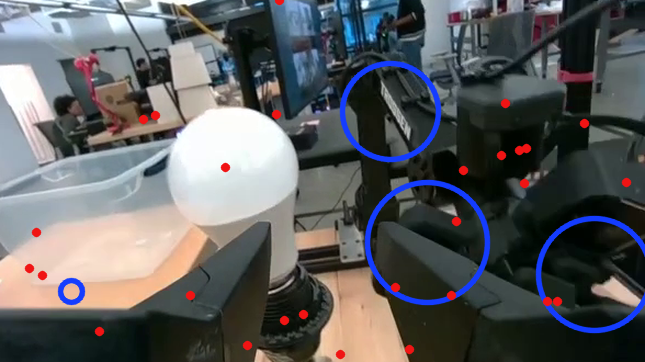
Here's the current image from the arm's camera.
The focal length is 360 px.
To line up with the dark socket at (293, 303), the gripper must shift left.
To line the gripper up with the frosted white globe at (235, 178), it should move 3.6 cm to the left and 0.5 cm up.
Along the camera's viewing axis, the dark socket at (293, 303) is 18.9 cm out.
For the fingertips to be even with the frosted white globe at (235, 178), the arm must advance 4.1 cm.
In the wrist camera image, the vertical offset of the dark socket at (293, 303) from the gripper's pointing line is 7.3 cm down.
